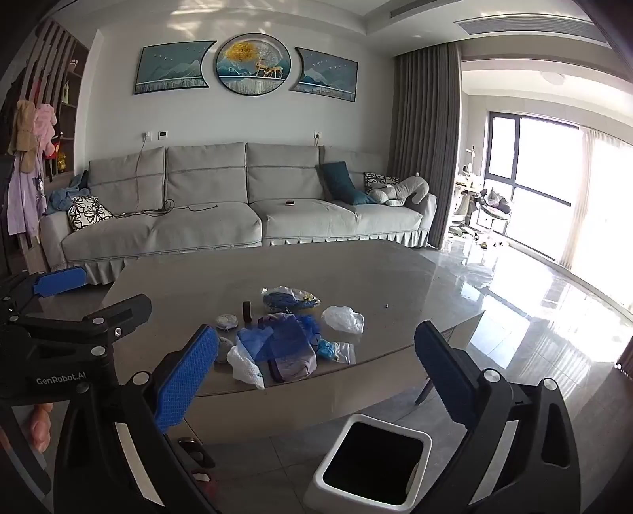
Question: which is nearer, point (364, 53) or point (124, 213)
Answer: Point (124, 213).

Question: Point (250, 133) further away than point (327, 397)?
Answer: Yes.

Question: Give me the range from the camera to the white trash bin at (376, 463).
Answer: 44.0 cm.

Question: Can you measure the white trash bin at (376, 463) to point (250, 133)?
Answer: 252.7 cm.

Question: i need the depth for point (412, 441)
Answer: 39.0 cm.

Question: Estimate, in the real 3D scene, the distance from point (124, 213) to point (412, 441).
Answer: 217.5 cm.

